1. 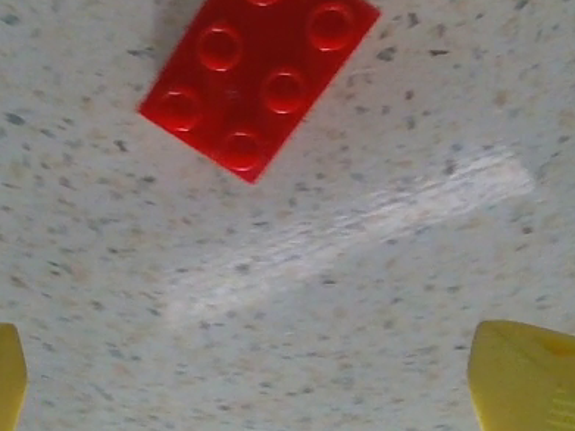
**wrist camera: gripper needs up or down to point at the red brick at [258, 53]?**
up

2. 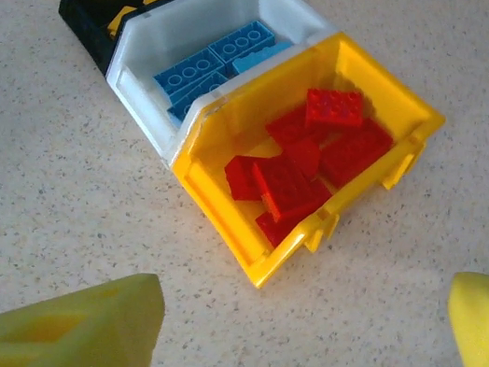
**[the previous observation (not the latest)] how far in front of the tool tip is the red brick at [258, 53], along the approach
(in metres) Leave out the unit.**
0.047

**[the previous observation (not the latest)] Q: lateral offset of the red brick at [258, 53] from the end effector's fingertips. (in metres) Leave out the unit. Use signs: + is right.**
0.003

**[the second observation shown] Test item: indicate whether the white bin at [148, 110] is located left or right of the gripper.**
left

